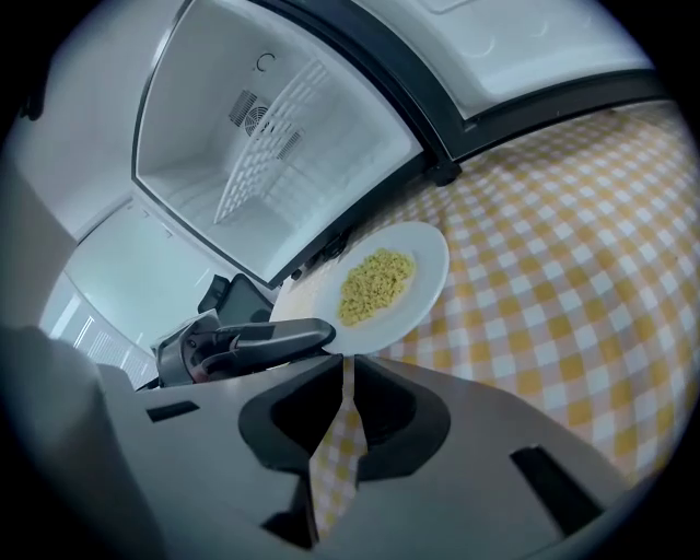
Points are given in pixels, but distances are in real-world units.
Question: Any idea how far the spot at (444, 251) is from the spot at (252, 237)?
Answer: roughly 0.390m

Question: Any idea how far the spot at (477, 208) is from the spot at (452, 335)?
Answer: roughly 0.107m

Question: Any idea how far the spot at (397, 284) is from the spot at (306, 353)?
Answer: roughly 0.092m

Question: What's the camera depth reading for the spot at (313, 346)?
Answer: The camera is 0.119m from the spot at (313, 346).

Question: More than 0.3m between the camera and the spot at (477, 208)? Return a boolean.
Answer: False

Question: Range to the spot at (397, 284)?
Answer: About 0.137m.

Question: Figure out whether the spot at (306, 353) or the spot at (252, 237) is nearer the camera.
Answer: Closer: the spot at (306, 353)

